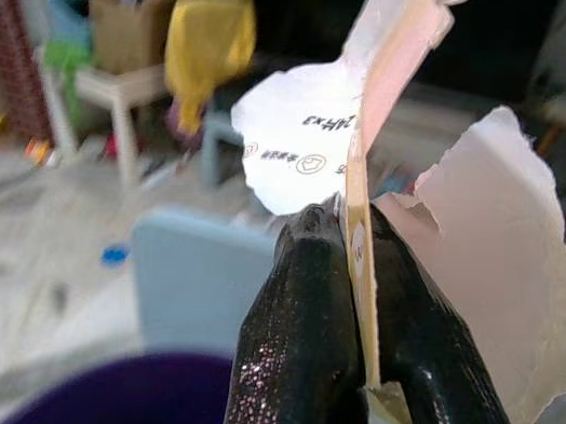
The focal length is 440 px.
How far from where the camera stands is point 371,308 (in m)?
0.06

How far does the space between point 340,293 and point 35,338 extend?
3.729 ft

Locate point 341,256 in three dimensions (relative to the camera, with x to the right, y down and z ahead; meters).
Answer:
(0.010, 0.007, 0.070)

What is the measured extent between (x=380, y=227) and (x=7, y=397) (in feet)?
3.59

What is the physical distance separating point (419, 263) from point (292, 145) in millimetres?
71

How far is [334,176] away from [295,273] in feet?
0.17

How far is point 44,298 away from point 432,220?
117.2 cm

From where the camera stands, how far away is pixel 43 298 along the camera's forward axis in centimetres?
108.4

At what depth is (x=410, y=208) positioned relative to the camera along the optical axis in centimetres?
11.7

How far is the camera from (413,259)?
0.07 meters

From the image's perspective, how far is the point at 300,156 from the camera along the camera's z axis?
130 mm

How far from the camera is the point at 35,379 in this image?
94.6 cm

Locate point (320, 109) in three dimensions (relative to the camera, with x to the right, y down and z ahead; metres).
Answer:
(0.011, -0.031, 0.131)

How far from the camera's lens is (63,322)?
1039 mm

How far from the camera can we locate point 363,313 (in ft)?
0.20

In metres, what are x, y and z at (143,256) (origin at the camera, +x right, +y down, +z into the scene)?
(-0.143, 0.045, 0.450)

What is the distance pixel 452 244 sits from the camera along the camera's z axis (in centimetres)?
10.5
